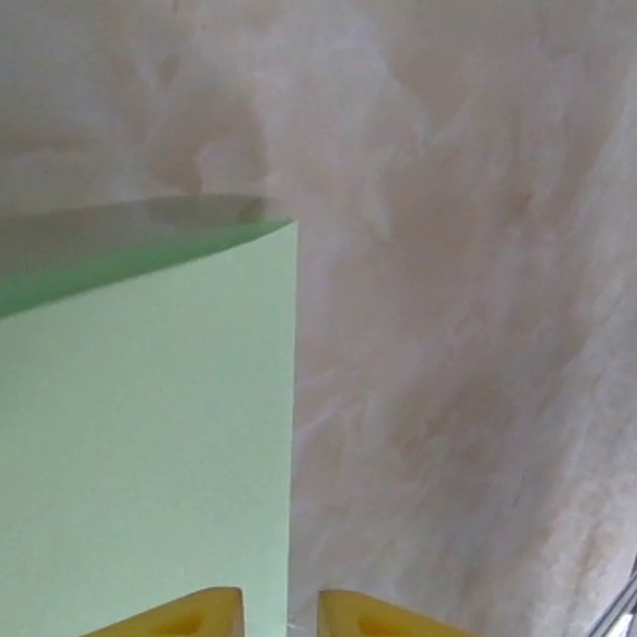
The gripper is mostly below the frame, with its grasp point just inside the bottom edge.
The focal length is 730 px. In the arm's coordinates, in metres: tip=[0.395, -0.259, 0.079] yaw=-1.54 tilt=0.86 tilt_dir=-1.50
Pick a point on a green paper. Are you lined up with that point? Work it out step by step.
Green paper: at (62, 437)
Where the gripper would land if lowered straight down: (23, 459)
Gap right in the image: about 0.008 m
Gap up in the image: about 0.001 m
Image right, in the arm's axes = (cos(yaw), sin(yaw)) = (cos(-1.54), sin(-1.54)) = (0.031, -1.000)
Image up, in the arm's axes = (-sin(yaw), cos(yaw)) = (1.000, 0.031)
Move = gap right * image right + gap up * image up = 0.008 * (0.031, -1.000) + 0.001 * (1.000, 0.031) = (0.001, -0.008) m
Target = tip + move = (0.395, -0.259) + (0.001, -0.008) = (0.396, -0.267) m
Distance to move = sqrt(0.001^2 + (-0.008)^2) = 0.008 m
Lined up (within 0.02 m)? 0.008 < 0.02, so yes
